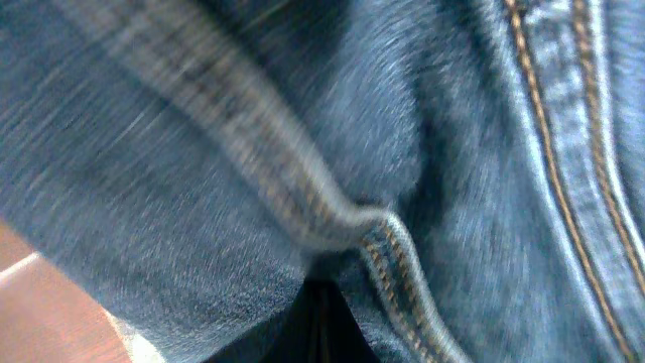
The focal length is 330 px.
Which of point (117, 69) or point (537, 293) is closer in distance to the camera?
point (117, 69)

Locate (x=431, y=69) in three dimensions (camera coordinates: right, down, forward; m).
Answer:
(0.034, -0.036, 0.103)

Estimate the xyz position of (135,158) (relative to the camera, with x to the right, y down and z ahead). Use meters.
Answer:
(-0.059, -0.007, 0.101)

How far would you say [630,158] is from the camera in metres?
0.10

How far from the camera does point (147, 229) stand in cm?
10.7

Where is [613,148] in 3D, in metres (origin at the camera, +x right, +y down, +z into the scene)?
(0.095, -0.011, 0.107)

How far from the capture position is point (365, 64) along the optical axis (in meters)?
0.10

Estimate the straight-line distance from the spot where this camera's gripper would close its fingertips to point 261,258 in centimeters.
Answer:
2.6

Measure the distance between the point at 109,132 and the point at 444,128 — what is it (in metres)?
0.10

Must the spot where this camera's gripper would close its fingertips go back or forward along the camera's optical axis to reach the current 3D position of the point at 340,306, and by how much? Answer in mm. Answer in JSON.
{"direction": "back", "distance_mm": 19}

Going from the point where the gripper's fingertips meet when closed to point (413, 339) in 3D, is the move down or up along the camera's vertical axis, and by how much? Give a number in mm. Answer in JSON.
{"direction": "down", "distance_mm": 24}

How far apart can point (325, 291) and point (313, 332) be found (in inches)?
0.64

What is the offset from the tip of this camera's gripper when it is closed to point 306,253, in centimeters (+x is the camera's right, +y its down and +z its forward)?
(-0.5, -1.0, 1.5)

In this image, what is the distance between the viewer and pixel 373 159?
0.348ft

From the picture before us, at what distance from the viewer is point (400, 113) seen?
10.4 centimetres

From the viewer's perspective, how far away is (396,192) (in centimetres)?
11.0

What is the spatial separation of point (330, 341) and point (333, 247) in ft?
0.15

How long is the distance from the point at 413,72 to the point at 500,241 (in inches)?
2.67

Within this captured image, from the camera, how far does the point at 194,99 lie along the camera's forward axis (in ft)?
0.32

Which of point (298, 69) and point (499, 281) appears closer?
point (298, 69)

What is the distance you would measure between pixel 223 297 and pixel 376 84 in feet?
0.29

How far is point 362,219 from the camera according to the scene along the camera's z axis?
0.11 metres

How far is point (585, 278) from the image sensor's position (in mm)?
122

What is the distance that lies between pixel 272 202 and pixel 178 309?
54mm
